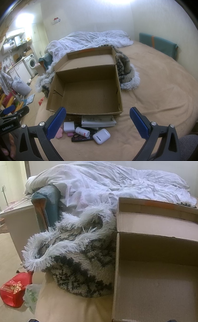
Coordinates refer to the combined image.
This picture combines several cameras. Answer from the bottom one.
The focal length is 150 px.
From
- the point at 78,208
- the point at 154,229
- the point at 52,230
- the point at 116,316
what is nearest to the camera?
the point at 116,316

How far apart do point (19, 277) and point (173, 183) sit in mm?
1778

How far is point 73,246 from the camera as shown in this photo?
14.65 inches

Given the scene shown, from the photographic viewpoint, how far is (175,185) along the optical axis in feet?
4.673

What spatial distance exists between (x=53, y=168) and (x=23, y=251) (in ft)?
1.652

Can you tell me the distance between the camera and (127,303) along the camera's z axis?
0.311 m

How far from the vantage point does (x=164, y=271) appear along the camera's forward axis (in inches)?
14.06

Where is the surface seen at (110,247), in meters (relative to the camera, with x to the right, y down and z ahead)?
(0.030, 0.016, 0.377)

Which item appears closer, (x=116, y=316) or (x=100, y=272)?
(x=116, y=316)

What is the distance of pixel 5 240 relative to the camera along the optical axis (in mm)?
1744

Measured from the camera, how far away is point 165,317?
0.906 feet

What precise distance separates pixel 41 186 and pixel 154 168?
142.5 cm

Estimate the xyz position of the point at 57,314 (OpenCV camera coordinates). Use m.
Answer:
(-0.101, 0.168, 0.303)

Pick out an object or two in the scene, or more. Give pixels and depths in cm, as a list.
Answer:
- red bag (16, 288): 86.4 cm
- furry patterned blanket (78, 258): 35.3 cm

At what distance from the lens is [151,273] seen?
0.356 m

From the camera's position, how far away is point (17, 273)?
112.1cm

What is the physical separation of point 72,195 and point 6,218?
518 mm

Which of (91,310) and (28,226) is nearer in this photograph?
(91,310)
